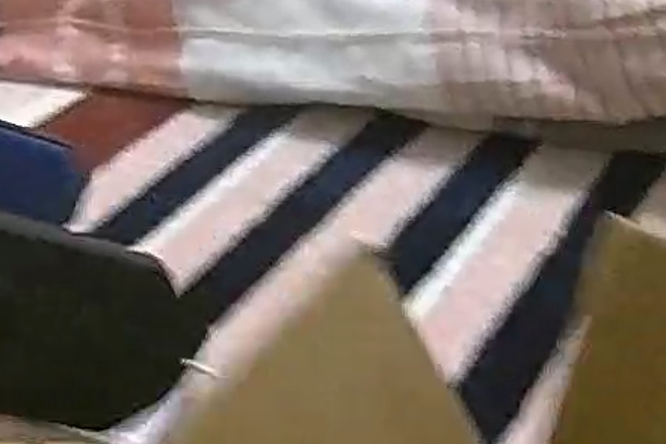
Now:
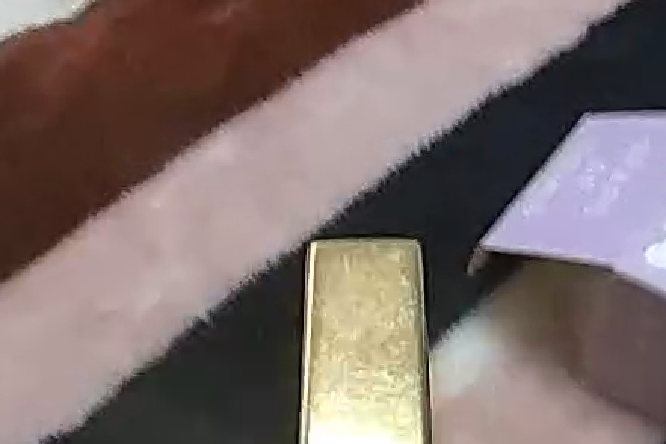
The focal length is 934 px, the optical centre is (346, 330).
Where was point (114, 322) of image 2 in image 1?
out of view
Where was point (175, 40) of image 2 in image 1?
out of view
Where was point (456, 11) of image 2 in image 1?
out of view
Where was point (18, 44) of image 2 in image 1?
out of view
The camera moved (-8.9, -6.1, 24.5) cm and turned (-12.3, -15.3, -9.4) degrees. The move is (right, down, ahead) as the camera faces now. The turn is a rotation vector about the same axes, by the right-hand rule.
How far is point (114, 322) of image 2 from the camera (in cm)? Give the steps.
In image 1: out of view, so can't triangulate
Depth by eye: about 15.6 cm
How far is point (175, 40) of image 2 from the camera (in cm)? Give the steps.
In image 1: out of view, so can't triangulate
Depth by eye: about 19.9 cm
